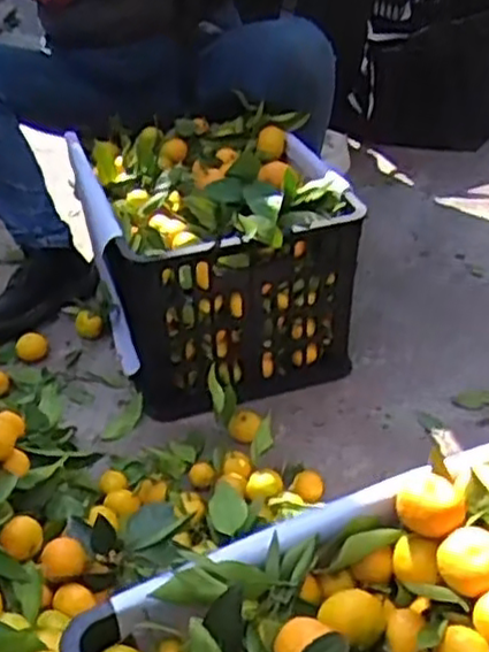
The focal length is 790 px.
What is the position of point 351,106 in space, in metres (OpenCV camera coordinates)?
(0.316, -0.649, 2.383)

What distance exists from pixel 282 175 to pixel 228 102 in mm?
608

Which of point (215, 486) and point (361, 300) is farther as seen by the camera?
point (361, 300)

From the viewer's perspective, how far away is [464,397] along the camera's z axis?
130.6 cm

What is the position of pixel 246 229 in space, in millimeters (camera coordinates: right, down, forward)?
(3, -139, 1149)

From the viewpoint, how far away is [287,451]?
119.8 cm

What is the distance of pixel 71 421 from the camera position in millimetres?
1309

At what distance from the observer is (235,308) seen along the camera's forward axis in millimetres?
1258

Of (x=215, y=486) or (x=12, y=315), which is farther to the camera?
(x=12, y=315)

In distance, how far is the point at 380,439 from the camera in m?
1.252

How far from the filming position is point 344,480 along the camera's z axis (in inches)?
46.10

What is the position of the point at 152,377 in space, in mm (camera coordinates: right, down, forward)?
(-158, 89, 1349)

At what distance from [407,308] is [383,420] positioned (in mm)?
384

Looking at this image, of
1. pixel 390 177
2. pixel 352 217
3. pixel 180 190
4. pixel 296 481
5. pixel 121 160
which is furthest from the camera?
pixel 390 177

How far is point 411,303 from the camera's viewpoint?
1634 mm

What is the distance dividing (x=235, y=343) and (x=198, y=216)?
8.77 inches

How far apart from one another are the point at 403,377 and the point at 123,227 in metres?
0.551

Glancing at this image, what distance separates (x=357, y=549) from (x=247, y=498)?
40.3cm

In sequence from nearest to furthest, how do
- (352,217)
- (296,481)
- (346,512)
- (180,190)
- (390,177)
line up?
(346,512) → (296,481) → (352,217) → (180,190) → (390,177)

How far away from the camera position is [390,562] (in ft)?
2.333

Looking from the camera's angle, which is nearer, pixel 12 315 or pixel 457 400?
pixel 457 400

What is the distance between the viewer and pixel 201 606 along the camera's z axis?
25.31 inches

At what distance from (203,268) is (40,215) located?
55.8 cm
